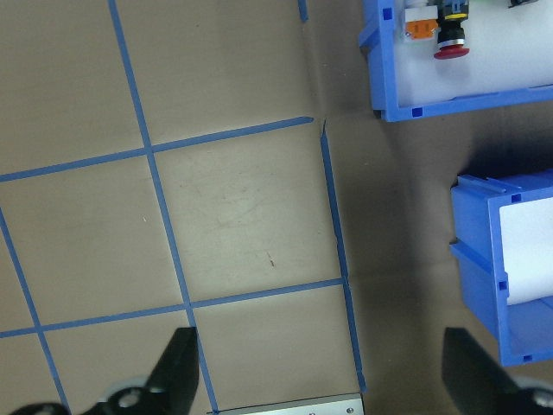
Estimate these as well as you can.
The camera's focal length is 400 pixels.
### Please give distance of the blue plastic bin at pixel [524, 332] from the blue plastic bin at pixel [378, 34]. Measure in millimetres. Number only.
402

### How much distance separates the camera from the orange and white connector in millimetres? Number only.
451

